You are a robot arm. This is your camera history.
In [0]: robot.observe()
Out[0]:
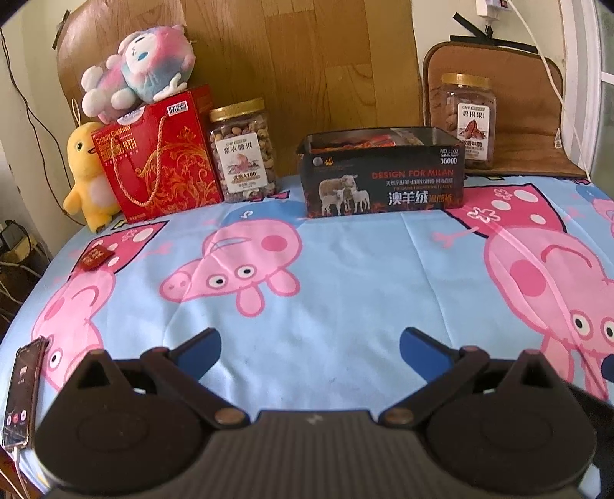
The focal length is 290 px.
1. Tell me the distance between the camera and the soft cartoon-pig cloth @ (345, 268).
26.9 cm
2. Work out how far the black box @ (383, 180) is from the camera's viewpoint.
31.4 cm
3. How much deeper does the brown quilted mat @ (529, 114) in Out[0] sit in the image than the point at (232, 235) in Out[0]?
7.7 cm
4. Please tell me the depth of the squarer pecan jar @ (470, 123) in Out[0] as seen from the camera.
37.3 cm
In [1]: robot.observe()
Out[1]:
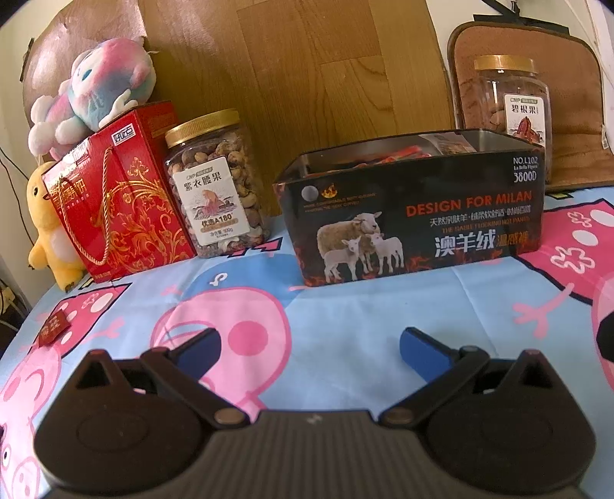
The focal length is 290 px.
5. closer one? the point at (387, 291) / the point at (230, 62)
The point at (387, 291)
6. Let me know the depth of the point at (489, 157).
15.0 cm
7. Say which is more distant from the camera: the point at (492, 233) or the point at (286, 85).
The point at (286, 85)
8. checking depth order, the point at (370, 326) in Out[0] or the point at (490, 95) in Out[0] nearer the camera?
The point at (370, 326) in Out[0]
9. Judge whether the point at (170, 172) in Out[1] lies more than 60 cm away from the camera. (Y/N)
N
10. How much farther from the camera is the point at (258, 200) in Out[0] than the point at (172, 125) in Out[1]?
12.2 cm
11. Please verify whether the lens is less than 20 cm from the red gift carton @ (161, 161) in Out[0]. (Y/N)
N
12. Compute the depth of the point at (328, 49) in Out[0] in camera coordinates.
40.1 cm
